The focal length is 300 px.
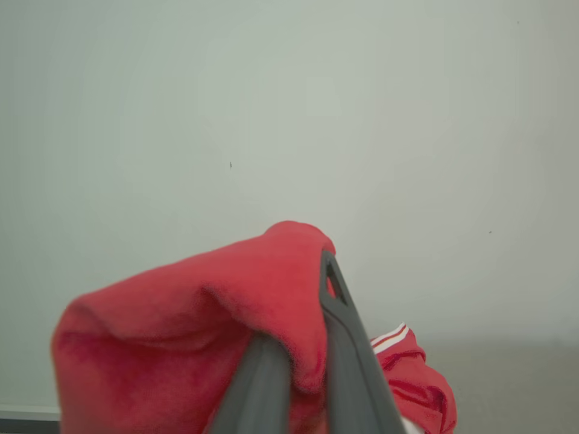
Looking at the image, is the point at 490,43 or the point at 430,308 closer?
the point at 490,43

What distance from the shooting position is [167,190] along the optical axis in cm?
50.3

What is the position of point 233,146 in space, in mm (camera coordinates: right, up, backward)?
(-91, 114, -498)

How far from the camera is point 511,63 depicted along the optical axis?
1.657ft

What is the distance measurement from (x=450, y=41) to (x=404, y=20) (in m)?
0.090

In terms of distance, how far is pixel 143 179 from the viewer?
1.627 ft

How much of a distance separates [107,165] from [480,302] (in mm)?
772

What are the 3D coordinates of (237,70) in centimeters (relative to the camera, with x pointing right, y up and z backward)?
(-7.9, 22.5, -47.6)

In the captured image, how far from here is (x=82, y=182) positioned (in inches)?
19.23

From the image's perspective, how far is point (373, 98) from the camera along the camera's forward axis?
1.643 feet

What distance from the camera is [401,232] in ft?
1.819

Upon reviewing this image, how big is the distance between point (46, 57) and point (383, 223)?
590mm

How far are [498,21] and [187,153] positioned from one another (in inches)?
22.61

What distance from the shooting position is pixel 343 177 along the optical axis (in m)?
0.524

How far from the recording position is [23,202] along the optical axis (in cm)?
48.5

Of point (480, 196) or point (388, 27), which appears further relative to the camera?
point (480, 196)

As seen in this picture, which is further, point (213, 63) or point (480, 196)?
point (480, 196)

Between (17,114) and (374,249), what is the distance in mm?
615

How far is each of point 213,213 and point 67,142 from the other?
0.239 meters

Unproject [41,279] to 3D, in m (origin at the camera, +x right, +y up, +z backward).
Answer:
(-0.420, -0.107, -0.512)

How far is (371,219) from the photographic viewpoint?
544 mm
